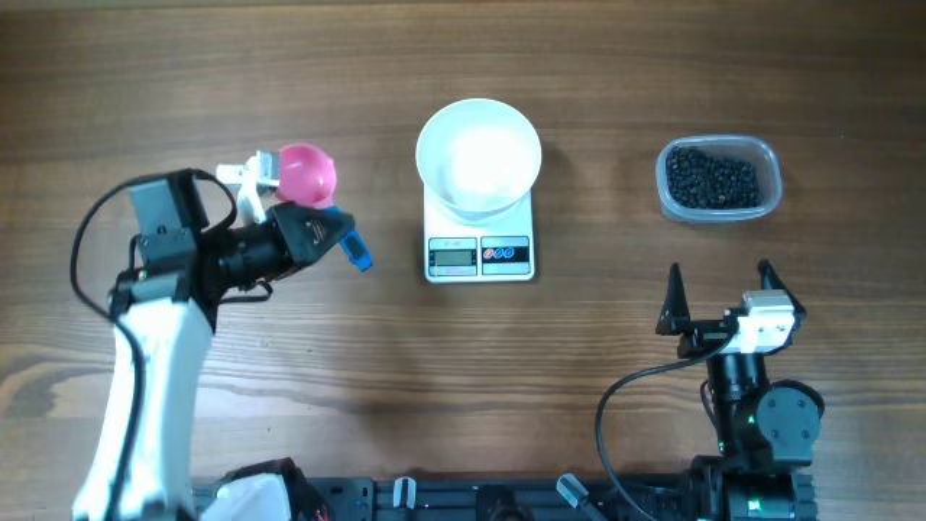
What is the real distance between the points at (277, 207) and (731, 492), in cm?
52.2
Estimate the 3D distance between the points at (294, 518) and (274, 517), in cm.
4.7
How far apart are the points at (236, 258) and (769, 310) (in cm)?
57.3
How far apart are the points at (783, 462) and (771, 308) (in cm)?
21.3
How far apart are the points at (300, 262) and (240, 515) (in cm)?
23.9
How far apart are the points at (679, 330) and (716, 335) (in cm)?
4.0
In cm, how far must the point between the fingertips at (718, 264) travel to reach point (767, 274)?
5.2
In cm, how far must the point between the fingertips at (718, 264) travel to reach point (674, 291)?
7.3
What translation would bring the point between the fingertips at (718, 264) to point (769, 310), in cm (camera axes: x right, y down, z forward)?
5.5, 5.2, -0.4
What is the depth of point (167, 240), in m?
0.601
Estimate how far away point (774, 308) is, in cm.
73.5
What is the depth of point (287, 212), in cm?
66.4
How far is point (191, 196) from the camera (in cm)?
62.2
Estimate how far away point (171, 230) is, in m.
0.599
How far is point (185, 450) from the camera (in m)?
0.478
